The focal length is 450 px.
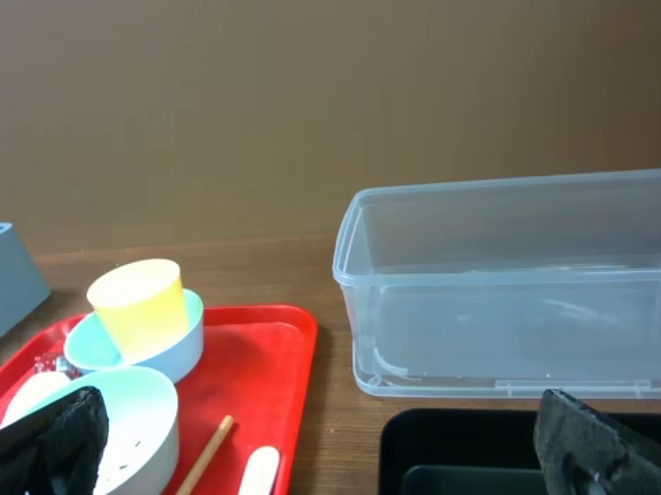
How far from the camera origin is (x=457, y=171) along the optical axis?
0.579 metres

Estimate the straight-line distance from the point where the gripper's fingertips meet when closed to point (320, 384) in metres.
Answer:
0.280

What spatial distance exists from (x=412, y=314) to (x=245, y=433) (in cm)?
14.9

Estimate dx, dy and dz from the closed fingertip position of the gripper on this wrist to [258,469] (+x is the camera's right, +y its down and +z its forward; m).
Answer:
(-0.045, 0.110, 0.193)

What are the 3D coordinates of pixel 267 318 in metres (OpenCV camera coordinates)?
(-0.063, 0.071, 0.445)

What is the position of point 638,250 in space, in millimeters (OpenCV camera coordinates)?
(302, 3, 442)

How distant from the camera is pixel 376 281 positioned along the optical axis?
0.301 meters

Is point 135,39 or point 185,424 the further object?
point 135,39

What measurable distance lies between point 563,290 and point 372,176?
34.4 centimetres

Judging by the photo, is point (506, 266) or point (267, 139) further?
point (267, 139)

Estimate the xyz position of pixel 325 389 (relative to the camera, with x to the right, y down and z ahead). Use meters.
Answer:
(-0.004, 0.114, 0.357)

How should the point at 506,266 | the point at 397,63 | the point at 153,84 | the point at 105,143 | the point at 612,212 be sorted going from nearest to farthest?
1. the point at 612,212
2. the point at 506,266
3. the point at 397,63
4. the point at 153,84
5. the point at 105,143

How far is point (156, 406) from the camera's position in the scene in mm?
317

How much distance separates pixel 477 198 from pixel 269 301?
24.2cm

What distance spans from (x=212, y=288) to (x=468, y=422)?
13.86 inches

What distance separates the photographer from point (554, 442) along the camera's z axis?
8.9 cm

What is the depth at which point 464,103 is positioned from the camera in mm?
539

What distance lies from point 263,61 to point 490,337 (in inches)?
16.30

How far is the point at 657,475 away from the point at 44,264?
2.529 feet

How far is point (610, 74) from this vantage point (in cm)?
50.8

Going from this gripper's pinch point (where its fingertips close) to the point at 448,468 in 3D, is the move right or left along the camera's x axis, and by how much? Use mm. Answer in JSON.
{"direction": "right", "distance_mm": 75}

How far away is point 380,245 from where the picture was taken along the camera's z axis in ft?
1.587

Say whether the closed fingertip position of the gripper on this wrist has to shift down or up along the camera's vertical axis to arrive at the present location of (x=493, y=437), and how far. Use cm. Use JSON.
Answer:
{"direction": "down", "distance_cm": 7.8}

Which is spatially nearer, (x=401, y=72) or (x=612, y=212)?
(x=612, y=212)

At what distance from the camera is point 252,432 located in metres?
0.324

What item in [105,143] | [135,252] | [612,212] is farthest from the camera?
[135,252]

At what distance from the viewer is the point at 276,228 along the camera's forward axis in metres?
0.642
